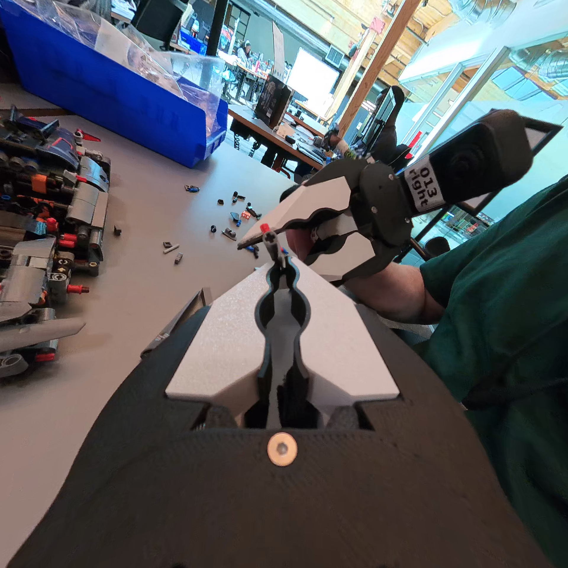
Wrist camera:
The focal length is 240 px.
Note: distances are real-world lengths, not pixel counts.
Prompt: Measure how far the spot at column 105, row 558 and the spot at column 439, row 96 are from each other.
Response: 566.6cm

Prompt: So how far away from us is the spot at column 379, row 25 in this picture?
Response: 452.7cm

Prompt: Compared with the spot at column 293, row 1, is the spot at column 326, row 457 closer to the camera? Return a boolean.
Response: True

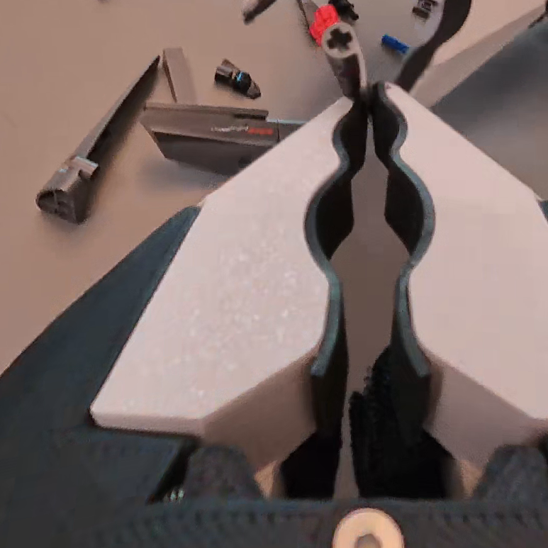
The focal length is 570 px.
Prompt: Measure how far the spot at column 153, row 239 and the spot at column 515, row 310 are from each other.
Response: 5.5cm

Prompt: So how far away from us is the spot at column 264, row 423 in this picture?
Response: 7.4cm

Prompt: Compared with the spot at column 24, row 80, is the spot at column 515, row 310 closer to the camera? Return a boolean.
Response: True

